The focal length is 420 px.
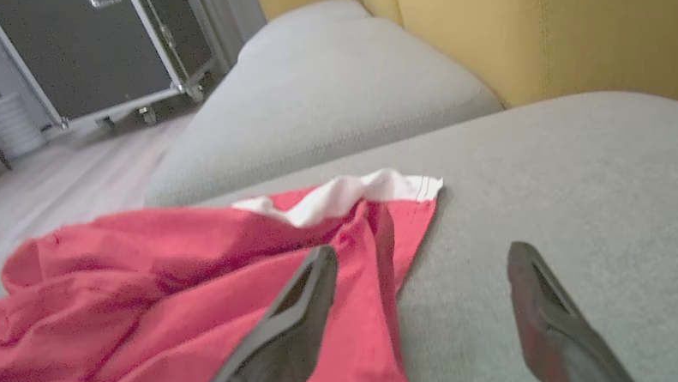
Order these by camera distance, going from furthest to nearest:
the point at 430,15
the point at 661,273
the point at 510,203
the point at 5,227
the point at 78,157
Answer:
the point at 78,157 > the point at 5,227 > the point at 430,15 > the point at 510,203 > the point at 661,273

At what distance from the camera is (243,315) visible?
8.12 inches

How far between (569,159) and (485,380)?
20.4 cm

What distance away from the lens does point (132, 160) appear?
2.12m

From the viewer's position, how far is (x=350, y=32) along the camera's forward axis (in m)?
1.25

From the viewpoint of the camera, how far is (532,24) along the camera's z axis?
529mm

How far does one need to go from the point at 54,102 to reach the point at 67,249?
272.3 centimetres

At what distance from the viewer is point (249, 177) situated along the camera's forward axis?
0.61 metres

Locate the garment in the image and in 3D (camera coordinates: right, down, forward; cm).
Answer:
[123, 328], at (-10.2, 6.6, 21.8)

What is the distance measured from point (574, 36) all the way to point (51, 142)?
3.35 metres

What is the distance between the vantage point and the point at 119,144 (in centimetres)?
249.8

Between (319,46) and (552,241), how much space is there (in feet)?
3.27

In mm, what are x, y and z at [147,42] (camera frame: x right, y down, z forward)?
(-971, -762, 2451)

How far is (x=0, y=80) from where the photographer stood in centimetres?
310.6

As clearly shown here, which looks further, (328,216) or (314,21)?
(314,21)

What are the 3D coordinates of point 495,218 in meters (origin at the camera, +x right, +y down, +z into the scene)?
(0.102, 0.018, 0.267)

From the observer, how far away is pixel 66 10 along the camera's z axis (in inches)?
93.34
